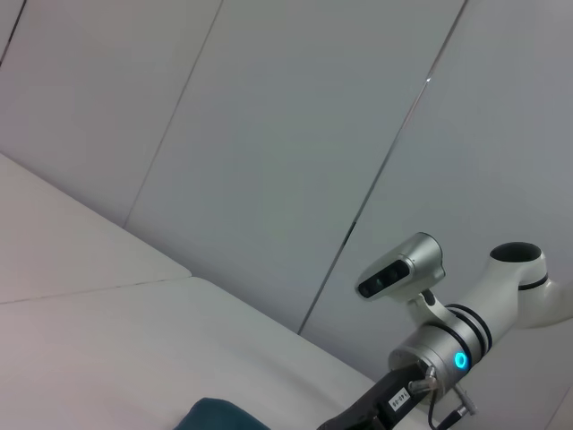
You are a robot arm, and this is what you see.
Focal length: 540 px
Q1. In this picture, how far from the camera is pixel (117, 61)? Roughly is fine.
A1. ~103 cm

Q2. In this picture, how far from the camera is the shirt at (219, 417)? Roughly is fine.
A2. ~49 cm

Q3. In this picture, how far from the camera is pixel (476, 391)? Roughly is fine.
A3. ~84 cm

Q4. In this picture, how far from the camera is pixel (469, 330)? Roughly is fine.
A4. ~52 cm

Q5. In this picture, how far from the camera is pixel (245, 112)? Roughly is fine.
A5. ~96 cm

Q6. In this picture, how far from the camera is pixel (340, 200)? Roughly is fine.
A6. ~91 cm

